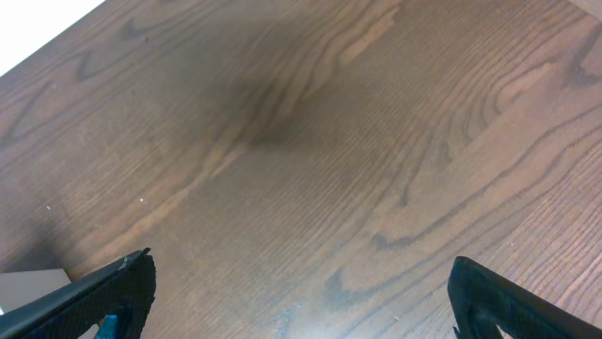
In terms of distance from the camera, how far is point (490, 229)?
0.334 metres

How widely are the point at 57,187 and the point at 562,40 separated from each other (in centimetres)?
68.0

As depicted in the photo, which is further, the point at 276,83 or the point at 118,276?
the point at 276,83

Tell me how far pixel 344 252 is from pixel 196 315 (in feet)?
0.591

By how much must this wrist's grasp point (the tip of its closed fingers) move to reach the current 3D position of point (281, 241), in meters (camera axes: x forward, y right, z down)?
(0.257, -0.019, 0.050)

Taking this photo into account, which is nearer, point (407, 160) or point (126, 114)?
point (407, 160)

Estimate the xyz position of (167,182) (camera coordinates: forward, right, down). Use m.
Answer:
(0.384, -0.164, 0.018)

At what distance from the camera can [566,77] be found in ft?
1.222

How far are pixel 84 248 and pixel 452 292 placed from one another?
422mm

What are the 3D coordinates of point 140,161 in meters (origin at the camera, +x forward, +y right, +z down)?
(0.396, -0.205, -0.009)

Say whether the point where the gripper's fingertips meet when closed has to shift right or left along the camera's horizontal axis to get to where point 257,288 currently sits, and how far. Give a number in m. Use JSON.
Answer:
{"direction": "left", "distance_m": 0.045}

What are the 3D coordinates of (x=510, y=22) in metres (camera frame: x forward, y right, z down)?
(0.400, 0.281, -0.193)

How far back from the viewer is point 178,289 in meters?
0.348

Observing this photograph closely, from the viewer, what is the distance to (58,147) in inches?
16.27

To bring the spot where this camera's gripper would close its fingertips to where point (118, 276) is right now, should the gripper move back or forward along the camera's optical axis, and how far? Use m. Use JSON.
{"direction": "back", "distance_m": 0.017}

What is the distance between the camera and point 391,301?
12.77 inches

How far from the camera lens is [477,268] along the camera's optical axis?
0.269 feet

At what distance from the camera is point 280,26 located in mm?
431

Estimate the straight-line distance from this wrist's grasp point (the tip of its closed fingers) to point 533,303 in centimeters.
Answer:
5.9

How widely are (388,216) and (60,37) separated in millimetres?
545

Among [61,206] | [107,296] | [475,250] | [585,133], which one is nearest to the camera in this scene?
[107,296]

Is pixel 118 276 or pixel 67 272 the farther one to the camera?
pixel 67 272

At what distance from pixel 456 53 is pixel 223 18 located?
0.328 metres

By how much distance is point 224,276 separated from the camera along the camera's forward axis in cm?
34.7

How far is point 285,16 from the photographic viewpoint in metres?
0.436

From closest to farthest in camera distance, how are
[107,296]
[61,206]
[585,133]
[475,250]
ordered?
[107,296], [475,250], [585,133], [61,206]

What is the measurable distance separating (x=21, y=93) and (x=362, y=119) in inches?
19.36
